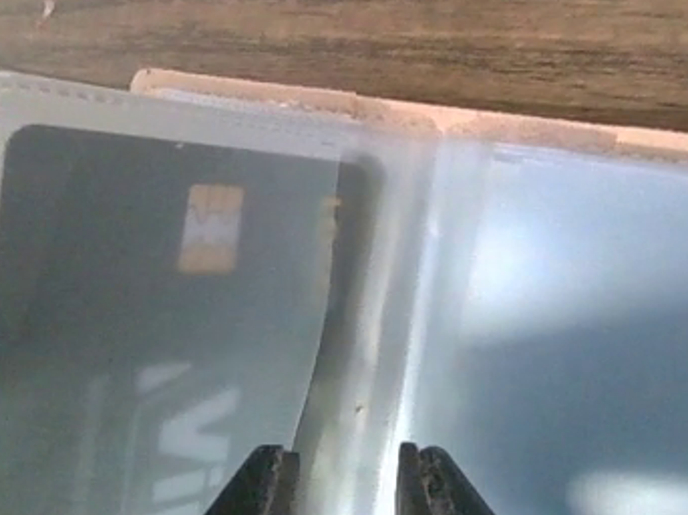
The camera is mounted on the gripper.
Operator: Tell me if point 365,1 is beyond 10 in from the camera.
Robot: Nope.
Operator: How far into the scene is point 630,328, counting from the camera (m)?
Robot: Depth: 0.092 m.
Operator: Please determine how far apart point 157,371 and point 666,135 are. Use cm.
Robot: It's about 6.7 cm.
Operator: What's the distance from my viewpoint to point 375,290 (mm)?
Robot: Roughly 117 mm.
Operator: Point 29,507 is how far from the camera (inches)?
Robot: Looks like 3.4 in.
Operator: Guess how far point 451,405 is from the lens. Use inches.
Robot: Approximately 4.3 in.
